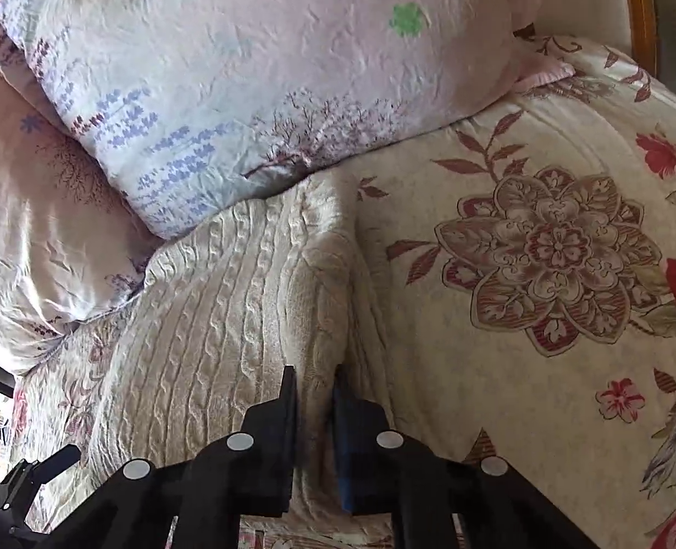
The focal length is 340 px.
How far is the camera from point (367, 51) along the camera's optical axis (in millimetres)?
176

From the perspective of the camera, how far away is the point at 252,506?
0.062m

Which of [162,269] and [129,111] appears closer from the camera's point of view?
[129,111]

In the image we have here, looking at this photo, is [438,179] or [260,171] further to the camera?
[260,171]

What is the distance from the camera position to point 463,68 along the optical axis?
197 millimetres

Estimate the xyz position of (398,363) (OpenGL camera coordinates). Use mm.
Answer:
(33, -47, -174)

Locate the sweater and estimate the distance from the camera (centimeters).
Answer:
(227, 329), 18.0 centimeters

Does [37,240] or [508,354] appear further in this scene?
[37,240]

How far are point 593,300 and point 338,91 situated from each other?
197mm

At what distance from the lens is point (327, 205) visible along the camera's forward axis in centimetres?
19.8

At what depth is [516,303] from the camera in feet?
0.533

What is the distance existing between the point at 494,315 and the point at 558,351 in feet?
0.131

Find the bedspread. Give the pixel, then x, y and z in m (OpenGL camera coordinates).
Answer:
(562,263), at (0.127, 0.007, -0.160)

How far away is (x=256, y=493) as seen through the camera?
0.063 metres

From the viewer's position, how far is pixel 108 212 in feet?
0.916

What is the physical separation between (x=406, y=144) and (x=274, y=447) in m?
0.246

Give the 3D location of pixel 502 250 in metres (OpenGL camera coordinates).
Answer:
(0.097, 0.015, -0.182)

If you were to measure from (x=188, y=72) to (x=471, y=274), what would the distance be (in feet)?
0.704

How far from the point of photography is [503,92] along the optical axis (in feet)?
0.790
